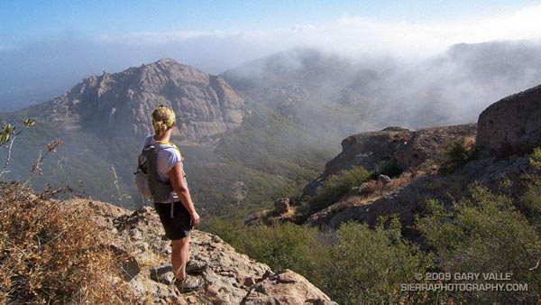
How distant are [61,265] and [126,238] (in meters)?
2.27

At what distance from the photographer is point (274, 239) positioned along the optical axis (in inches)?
535

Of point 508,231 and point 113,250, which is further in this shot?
point 508,231

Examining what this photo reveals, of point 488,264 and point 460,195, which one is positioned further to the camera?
point 460,195

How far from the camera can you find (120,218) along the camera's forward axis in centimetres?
714

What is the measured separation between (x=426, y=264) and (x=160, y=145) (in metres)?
5.78

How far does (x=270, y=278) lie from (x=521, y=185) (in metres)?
10.7

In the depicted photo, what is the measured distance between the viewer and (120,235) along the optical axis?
5.62m

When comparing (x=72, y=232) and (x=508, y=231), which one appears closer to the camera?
(x=72, y=232)

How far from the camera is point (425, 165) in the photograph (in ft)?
68.0

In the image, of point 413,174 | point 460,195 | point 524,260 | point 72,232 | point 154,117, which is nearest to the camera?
point 72,232

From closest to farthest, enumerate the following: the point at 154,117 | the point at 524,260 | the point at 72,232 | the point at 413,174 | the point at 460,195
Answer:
the point at 72,232 → the point at 154,117 → the point at 524,260 → the point at 460,195 → the point at 413,174

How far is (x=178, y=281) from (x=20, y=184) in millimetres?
2328

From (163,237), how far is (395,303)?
4.58m

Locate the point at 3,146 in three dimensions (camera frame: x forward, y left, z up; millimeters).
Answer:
(3832, 3227, 71)

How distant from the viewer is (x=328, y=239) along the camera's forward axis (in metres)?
12.6

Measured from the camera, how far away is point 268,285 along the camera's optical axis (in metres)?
4.51

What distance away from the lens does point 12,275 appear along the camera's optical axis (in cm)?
276

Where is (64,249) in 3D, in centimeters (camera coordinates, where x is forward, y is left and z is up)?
(329, 213, -100)

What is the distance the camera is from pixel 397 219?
8.21m

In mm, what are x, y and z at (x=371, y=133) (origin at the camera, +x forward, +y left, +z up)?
(39406, -12478, 2406)

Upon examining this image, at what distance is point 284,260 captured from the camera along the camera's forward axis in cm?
1130

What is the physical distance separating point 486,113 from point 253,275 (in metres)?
15.3
